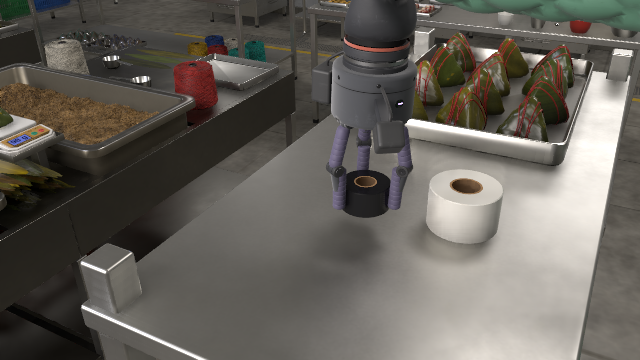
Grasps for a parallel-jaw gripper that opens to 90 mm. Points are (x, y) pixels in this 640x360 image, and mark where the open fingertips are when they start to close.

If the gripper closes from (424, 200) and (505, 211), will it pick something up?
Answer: Yes

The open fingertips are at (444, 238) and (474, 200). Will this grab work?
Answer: No

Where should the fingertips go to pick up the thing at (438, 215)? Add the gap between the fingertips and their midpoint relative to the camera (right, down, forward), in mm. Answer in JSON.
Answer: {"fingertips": [[423, 204], [505, 215]], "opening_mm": 90, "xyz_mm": [162, 34, 645]}

